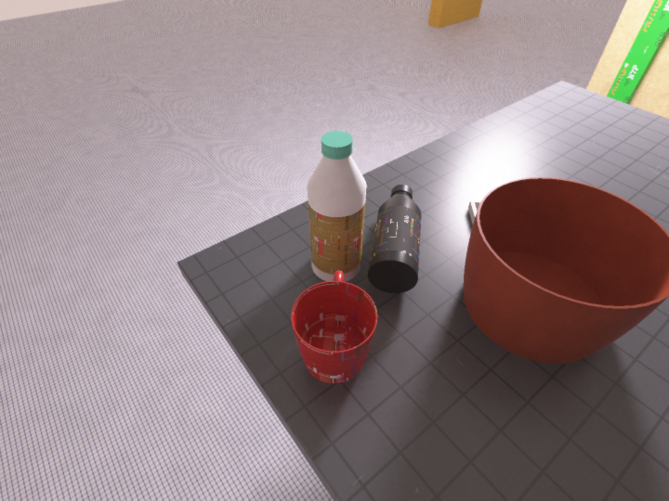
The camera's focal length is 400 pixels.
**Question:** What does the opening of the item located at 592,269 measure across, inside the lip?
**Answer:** 17 centimetres

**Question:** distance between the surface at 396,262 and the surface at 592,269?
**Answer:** 24 centimetres

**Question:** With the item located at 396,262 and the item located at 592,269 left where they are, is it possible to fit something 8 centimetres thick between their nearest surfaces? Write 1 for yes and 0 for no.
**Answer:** 0

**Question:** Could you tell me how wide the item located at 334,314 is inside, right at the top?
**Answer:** 8 centimetres

